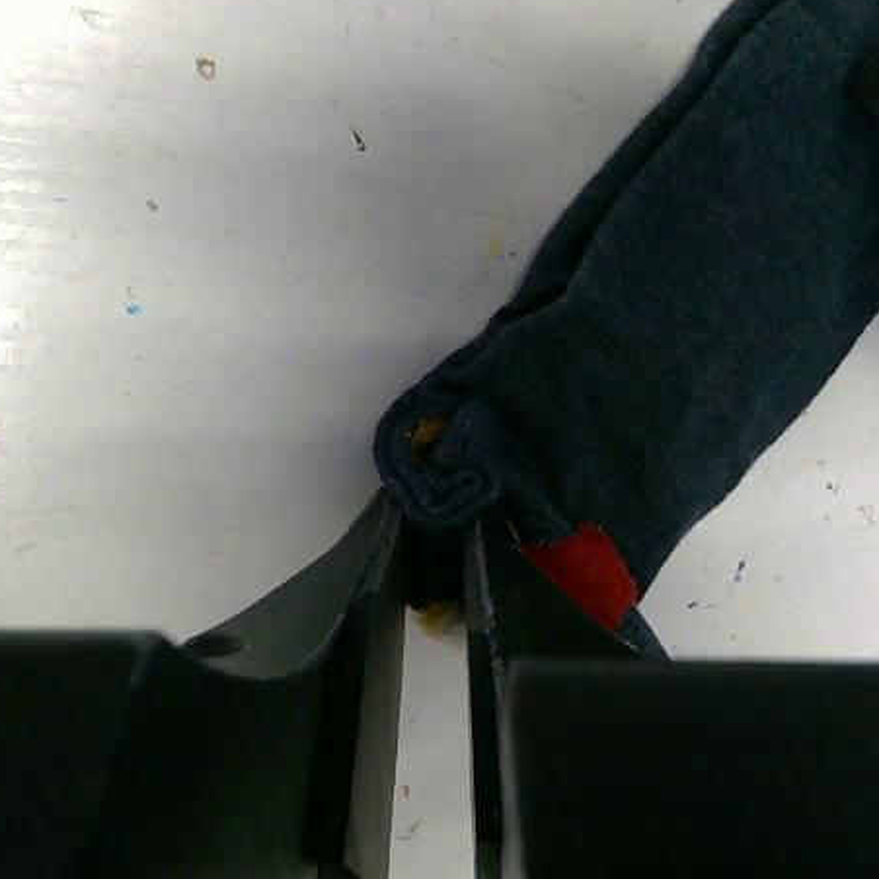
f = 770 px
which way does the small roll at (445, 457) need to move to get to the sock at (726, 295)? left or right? right
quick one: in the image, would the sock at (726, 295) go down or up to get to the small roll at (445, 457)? down
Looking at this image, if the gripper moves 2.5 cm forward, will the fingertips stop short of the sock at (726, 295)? Yes.
